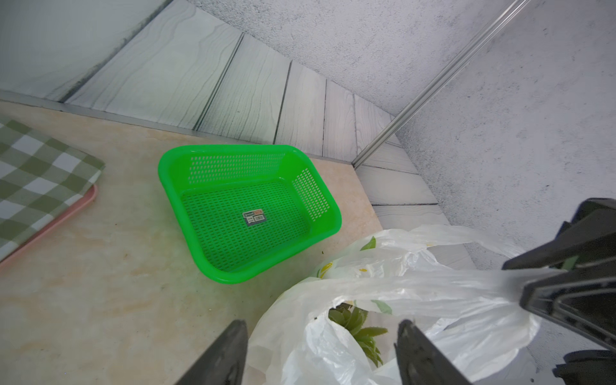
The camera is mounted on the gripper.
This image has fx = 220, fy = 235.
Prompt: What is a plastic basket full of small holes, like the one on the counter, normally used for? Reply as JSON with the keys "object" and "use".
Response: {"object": "plastic basket", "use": "holding or draining washed food, or storing small items"}

Prompt: Give the depth of point (372,151) relative to the camera.
Response: 91.7 cm

Prompt: Could you tell me how far apart point (372,151) and the green perforated basket at (166,167) really are?
Response: 76.0 cm

Prompt: Camera distance of point (298,226)?
Response: 59.1 cm

Prompt: What depth does the camera see the green perforated basket at (166,167) at?
Response: 36.2 cm

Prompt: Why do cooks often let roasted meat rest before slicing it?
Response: Resting helps the meat keep more of its juices when it is cut.

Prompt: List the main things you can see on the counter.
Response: Basket, bag with something leafy inside, checked cloth

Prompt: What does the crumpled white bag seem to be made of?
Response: Thin plastic

